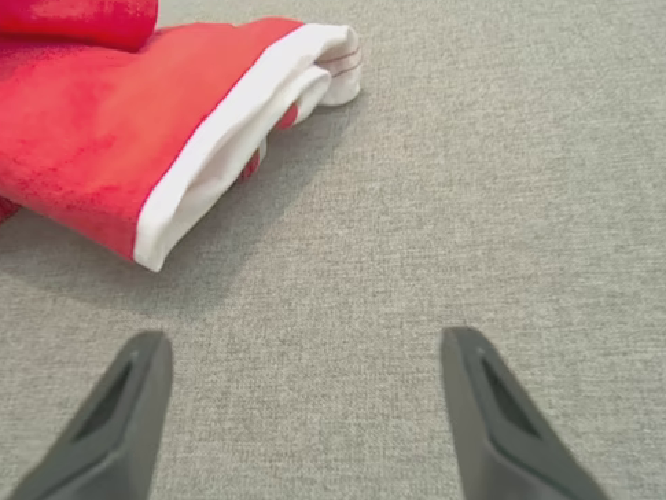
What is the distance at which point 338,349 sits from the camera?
0.651 ft

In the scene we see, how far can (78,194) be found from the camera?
20.6 centimetres

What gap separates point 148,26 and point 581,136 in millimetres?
176

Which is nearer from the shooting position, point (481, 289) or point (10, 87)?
point (481, 289)

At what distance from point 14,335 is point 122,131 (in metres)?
0.08

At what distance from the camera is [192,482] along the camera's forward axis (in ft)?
0.58

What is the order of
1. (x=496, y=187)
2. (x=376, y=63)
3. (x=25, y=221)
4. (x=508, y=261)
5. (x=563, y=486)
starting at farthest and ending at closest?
(x=376, y=63) → (x=25, y=221) → (x=496, y=187) → (x=508, y=261) → (x=563, y=486)

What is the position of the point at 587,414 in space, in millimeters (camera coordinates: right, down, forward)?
(65, 42, 175)

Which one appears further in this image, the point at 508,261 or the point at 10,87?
the point at 10,87

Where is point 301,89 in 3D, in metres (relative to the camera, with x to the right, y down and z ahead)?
(-0.011, -0.056, 0.244)

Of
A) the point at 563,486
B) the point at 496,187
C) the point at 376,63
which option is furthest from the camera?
the point at 376,63

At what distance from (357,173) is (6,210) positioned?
14.3cm

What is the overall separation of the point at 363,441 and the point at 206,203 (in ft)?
0.29

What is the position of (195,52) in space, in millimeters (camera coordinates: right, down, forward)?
(-52, -74, 255)

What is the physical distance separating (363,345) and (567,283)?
0.06 meters

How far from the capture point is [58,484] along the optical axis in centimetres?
7.4

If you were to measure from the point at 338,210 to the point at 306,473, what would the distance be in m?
0.10

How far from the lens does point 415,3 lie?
1.174ft

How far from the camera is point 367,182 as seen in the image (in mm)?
248

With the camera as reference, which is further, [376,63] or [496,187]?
[376,63]

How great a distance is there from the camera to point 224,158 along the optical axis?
0.721 feet

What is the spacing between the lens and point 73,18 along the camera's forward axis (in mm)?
259

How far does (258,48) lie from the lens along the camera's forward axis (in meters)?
0.25
